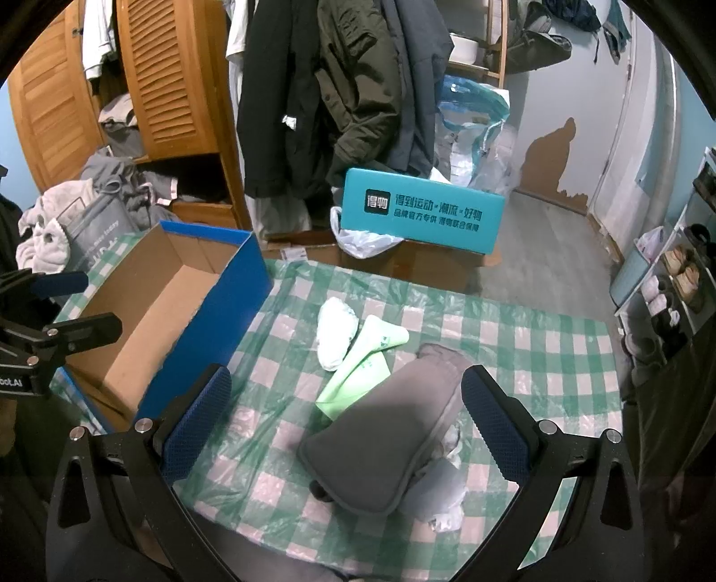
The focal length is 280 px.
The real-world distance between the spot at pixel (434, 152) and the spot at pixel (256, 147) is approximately 41 cm.
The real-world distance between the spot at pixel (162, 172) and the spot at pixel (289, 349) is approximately 108 cm.
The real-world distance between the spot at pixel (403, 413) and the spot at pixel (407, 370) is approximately 5 cm.
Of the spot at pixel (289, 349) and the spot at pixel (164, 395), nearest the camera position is the spot at pixel (164, 395).
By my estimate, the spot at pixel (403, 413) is 25 cm from the camera.
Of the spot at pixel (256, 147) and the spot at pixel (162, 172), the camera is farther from the spot at pixel (162, 172).
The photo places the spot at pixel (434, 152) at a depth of 49 cm.
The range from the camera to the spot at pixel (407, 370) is 28 cm.
